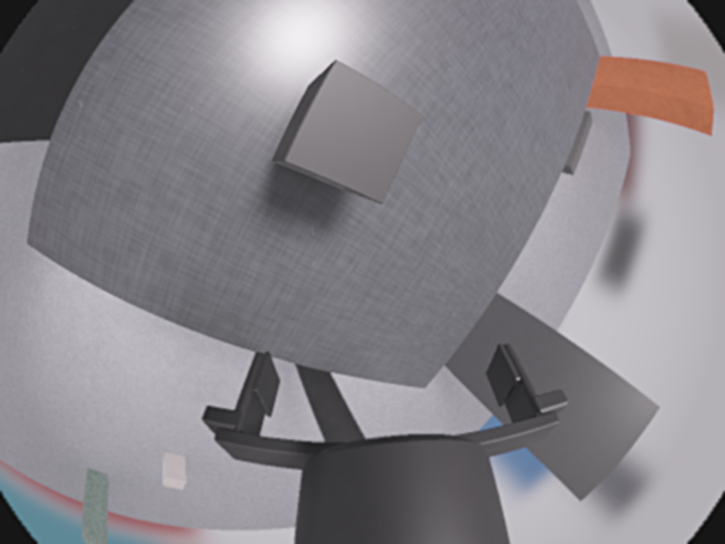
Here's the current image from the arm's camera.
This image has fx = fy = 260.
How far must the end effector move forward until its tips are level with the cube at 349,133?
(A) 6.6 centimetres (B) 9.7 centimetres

A

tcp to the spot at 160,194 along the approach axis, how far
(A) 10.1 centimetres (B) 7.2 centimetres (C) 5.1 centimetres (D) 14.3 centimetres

B

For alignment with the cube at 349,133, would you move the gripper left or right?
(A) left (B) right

A

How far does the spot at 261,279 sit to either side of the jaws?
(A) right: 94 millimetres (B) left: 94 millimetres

B

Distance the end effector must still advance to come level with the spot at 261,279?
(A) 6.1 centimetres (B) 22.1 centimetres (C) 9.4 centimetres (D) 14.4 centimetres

C

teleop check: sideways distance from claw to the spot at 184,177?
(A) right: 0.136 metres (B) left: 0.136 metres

B

